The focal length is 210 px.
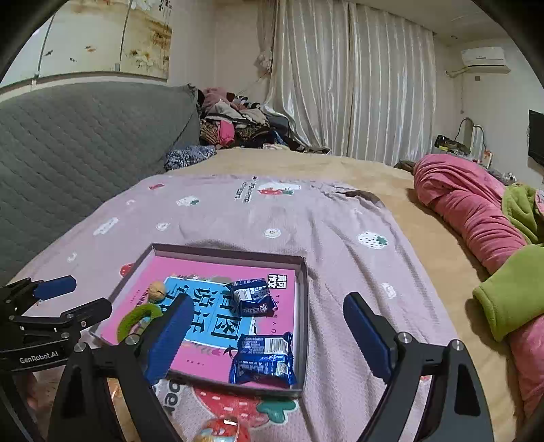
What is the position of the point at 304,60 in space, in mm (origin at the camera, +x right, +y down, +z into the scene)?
(406, -2065, 1759)

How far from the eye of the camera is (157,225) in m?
0.481

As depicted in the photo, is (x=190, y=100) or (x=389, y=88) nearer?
(x=190, y=100)

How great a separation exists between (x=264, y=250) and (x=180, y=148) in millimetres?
1192

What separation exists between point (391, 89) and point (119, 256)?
2991 mm

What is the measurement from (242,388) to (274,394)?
37 mm

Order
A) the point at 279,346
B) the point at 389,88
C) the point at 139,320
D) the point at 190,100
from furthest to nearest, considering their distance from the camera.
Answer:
the point at 389,88, the point at 190,100, the point at 139,320, the point at 279,346

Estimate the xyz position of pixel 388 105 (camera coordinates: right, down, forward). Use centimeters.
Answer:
(147.5, -164.1, 190.6)

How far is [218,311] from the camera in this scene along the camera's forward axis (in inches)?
11.43

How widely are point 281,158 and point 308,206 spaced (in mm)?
744

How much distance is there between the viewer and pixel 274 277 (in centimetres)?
35.2

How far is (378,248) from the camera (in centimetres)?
41.9

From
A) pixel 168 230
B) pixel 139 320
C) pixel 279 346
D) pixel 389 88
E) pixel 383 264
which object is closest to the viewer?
pixel 279 346

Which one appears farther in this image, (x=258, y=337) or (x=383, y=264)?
(x=383, y=264)

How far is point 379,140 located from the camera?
2.172 m

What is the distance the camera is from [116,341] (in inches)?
8.62

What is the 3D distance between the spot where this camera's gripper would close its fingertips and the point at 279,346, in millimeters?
128

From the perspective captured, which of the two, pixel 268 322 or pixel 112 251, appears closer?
pixel 268 322

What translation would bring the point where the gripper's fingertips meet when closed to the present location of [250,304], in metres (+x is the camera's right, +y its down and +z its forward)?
(-0.028, 0.056, 0.147)

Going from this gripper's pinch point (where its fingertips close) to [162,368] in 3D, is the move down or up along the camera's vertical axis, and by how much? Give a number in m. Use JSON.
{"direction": "down", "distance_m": 0.017}

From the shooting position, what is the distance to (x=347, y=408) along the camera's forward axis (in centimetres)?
16.2

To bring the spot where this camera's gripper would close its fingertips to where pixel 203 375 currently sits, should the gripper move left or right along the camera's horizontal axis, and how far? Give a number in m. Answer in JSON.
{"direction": "left", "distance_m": 0.082}

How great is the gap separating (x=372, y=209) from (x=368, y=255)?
0.784ft

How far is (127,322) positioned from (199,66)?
251.0cm

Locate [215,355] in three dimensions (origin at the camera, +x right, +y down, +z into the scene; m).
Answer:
(-0.070, 0.150, 0.231)

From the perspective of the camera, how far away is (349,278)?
0.346 metres

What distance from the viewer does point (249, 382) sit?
7.93 inches
